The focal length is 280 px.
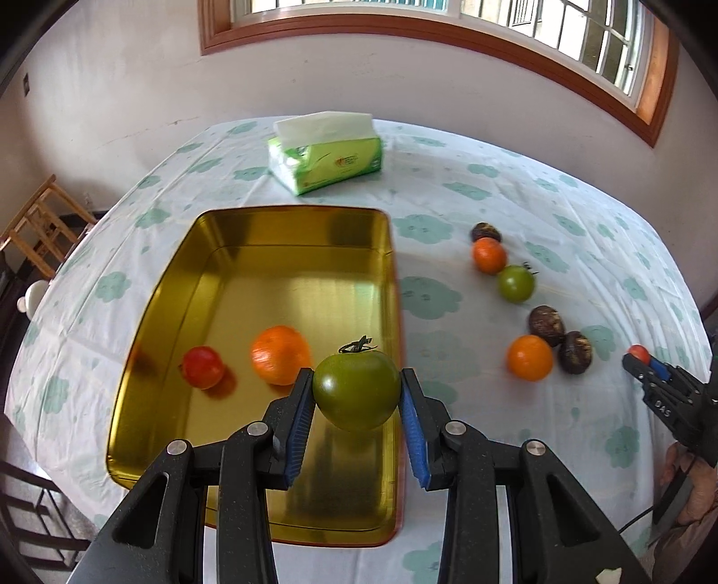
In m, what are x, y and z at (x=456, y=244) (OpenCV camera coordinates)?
(0.106, -0.065, 0.277)

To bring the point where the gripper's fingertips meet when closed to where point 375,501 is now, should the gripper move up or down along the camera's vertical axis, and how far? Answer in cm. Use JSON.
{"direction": "down", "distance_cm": 8.8}

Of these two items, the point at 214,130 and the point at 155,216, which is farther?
the point at 214,130

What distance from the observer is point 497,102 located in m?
0.55

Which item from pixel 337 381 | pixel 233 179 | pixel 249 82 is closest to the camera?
pixel 337 381

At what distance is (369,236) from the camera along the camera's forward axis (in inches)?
9.72

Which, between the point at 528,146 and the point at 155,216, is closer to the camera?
the point at 155,216

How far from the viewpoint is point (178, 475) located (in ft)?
0.17

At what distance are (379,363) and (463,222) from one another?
0.26 meters

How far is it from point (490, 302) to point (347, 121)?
27.2cm

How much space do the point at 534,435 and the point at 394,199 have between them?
0.950 feet

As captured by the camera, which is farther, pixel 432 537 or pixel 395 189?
pixel 395 189

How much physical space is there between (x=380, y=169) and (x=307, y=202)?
0.417 feet

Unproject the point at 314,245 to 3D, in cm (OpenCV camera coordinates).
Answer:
(-4.1, -5.7, 25.8)

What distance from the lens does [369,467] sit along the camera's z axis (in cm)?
15.5

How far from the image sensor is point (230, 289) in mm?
229

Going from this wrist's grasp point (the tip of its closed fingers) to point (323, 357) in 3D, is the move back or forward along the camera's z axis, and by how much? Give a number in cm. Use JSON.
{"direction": "forward", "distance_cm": 6.9}

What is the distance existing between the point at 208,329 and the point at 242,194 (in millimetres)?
202

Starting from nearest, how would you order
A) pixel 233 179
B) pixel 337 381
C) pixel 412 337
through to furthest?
pixel 337 381, pixel 412 337, pixel 233 179

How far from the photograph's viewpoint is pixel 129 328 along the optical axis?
7.83 inches

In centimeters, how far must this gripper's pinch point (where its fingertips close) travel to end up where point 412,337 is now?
9.3

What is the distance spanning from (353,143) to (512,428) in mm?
343

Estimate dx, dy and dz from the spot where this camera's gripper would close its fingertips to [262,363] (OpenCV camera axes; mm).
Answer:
(-59, 1, 32)

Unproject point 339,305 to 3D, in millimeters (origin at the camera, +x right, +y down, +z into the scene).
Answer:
(-14, 0, 226)

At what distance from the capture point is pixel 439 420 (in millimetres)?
82

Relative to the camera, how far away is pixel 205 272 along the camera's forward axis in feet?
0.78

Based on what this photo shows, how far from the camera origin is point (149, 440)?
0.14 meters
